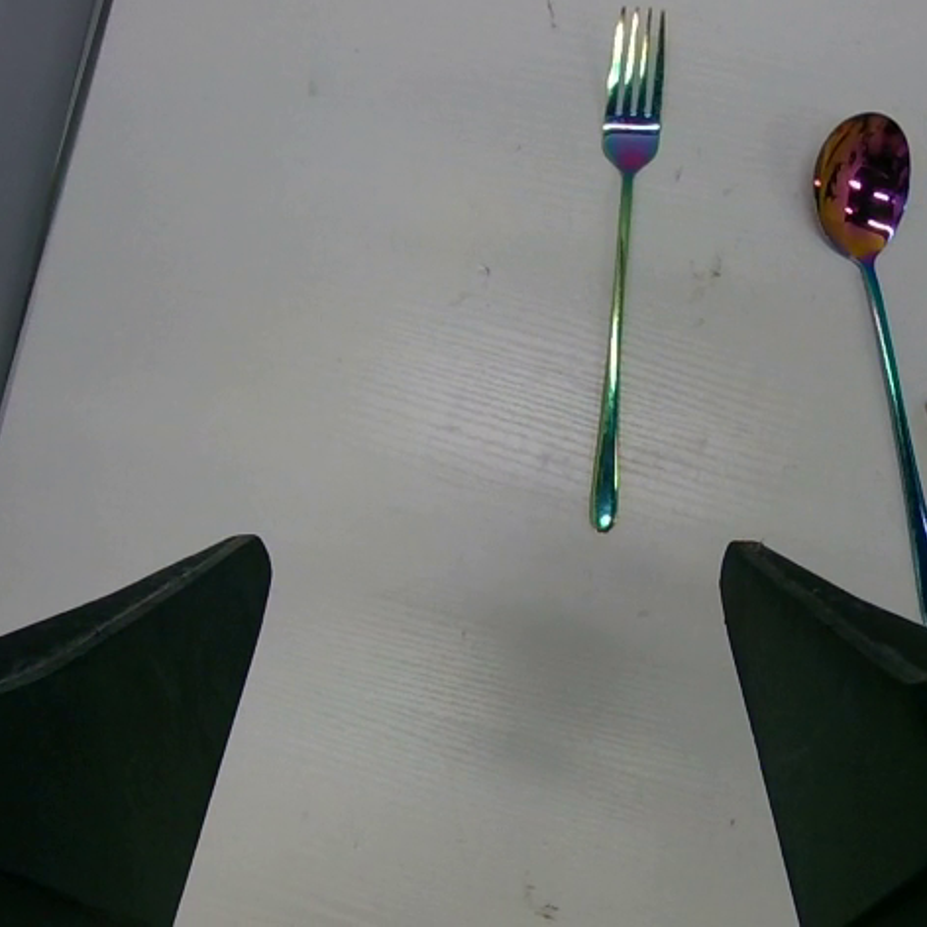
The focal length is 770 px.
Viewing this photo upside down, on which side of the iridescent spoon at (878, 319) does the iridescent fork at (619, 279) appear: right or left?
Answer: Right
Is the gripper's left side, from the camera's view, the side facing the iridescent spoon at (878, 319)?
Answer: No
